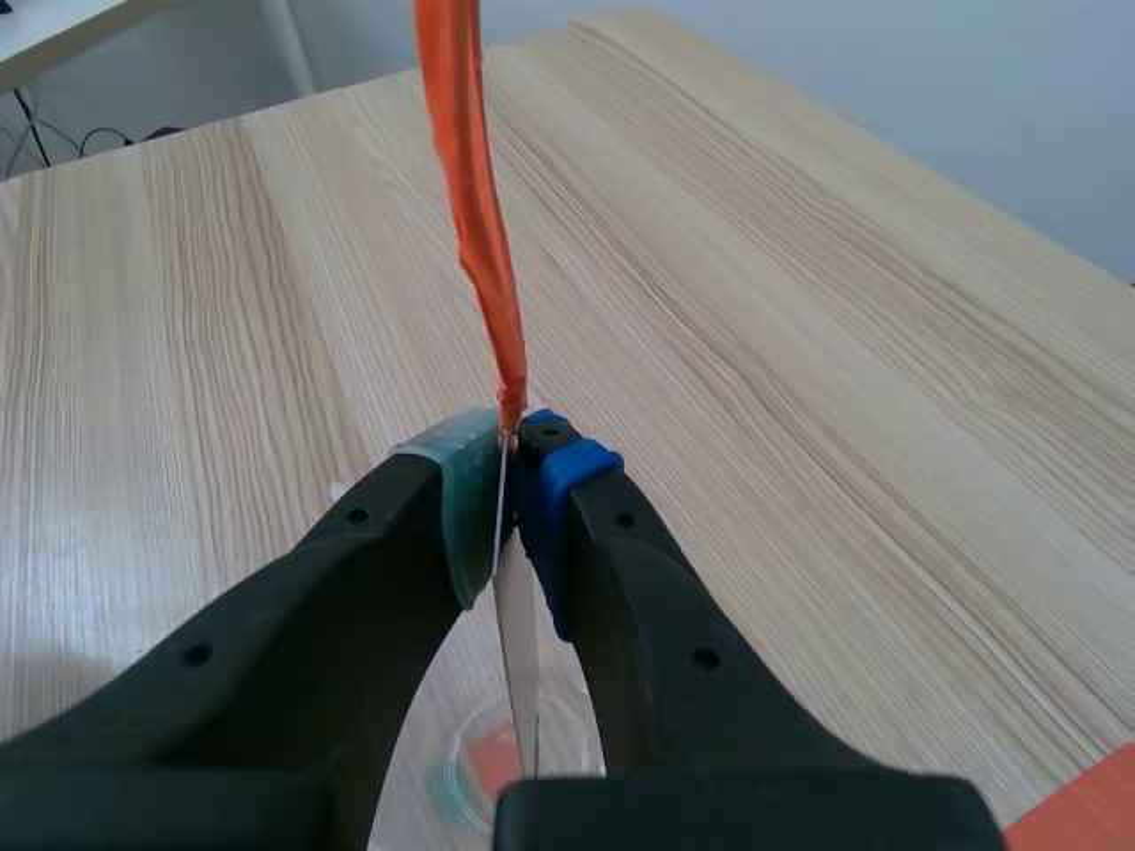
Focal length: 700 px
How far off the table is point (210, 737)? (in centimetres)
19.8 cm
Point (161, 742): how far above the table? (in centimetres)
20.1 cm
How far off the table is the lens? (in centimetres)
25.6 cm
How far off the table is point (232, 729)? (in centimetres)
19.6 cm
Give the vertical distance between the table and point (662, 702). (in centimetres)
19.4 cm
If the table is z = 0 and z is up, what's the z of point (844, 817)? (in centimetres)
20.5 cm
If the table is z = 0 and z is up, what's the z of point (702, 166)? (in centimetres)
0.0 cm
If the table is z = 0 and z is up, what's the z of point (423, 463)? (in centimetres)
17.7 cm
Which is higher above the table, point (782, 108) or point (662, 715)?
point (662, 715)
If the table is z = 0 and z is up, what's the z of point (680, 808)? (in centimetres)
20.5 cm
